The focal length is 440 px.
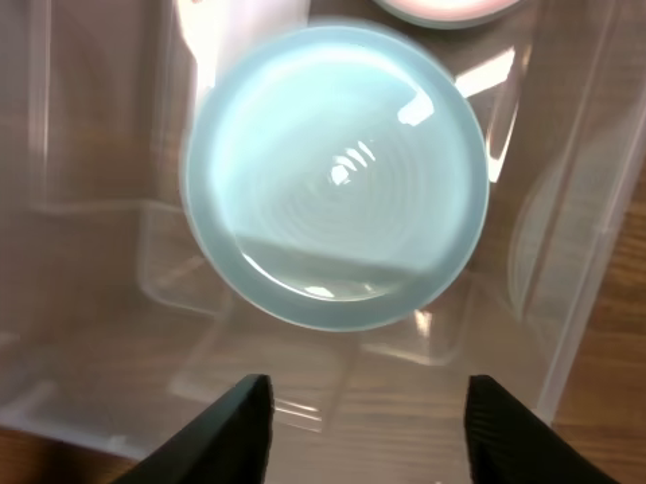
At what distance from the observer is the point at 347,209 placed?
0.295m

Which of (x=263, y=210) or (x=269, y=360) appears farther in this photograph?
(x=269, y=360)

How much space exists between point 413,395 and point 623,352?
154 mm

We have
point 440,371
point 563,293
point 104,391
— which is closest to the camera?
point 563,293

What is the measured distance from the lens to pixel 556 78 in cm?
26.4

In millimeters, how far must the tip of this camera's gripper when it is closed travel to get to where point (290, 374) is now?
265

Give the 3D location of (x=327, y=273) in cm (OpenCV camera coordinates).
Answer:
(0.4, 2.2, 30.4)

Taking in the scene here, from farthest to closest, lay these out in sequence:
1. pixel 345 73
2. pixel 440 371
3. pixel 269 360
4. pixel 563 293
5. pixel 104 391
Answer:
1. pixel 104 391
2. pixel 269 360
3. pixel 440 371
4. pixel 563 293
5. pixel 345 73

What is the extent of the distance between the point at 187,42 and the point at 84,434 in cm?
34.3

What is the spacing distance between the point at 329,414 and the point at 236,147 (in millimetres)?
217

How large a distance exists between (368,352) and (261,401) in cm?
24.7

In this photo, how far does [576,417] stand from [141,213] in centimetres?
36.1

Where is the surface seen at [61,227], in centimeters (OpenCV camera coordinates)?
(-20.5, -1.1, 36.1)

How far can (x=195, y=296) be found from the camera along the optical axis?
0.350 m

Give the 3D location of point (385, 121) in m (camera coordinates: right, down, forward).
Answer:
(0.040, -0.077, 0.276)

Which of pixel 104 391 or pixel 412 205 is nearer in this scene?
pixel 412 205

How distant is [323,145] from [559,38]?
163 millimetres

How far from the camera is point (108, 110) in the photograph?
1.088 ft

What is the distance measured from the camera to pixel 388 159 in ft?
0.924

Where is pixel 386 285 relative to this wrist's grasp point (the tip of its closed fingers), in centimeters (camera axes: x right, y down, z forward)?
(3.6, -0.5, 20.1)

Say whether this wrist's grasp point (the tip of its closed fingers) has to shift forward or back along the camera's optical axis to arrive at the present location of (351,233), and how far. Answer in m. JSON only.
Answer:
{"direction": "forward", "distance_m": 0.202}

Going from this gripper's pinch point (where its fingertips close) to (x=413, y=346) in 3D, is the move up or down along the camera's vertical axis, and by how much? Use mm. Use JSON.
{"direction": "down", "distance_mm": 43}

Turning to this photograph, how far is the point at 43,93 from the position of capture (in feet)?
1.111

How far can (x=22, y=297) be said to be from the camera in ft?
1.256

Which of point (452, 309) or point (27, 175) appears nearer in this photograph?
point (452, 309)

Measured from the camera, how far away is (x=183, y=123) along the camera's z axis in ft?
1.052

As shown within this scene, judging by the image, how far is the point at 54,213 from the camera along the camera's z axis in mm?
359
